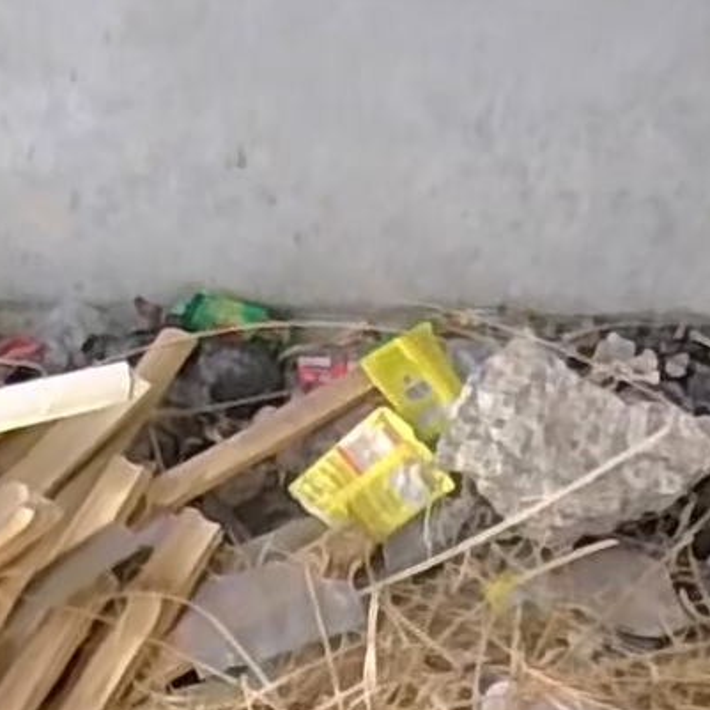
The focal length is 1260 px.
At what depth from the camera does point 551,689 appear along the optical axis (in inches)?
34.92

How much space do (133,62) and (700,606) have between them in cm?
66.3

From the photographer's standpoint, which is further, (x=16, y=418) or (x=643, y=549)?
(x=643, y=549)

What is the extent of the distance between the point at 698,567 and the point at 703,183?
13.51 inches

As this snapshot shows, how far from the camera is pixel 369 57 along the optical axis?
1.081 meters

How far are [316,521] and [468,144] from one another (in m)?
0.358

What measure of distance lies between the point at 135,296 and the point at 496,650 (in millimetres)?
501

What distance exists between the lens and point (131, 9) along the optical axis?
1047mm

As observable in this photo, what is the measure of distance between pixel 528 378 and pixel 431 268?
0.532ft

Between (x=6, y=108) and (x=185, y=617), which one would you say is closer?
(x=185, y=617)

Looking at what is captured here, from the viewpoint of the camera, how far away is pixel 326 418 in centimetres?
117.9

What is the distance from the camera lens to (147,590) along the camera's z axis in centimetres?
98.6

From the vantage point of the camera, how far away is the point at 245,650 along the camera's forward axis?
3.270 feet

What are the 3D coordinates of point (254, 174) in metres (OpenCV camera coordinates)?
(-0.092, -0.163, 1.156)

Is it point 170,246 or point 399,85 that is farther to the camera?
point 170,246

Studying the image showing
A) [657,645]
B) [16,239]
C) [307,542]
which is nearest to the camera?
[657,645]

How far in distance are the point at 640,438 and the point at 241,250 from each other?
16.03 inches

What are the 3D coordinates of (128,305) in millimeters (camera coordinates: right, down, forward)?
(-223, -49, 1241)

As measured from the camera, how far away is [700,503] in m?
1.112

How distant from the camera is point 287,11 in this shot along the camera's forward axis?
3.458 feet

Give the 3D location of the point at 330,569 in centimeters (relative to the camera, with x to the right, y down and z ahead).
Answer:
(-2.1, 18.0, 105.4)

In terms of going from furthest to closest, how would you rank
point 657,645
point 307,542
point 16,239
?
1. point 16,239
2. point 307,542
3. point 657,645

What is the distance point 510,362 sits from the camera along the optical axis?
113.5cm
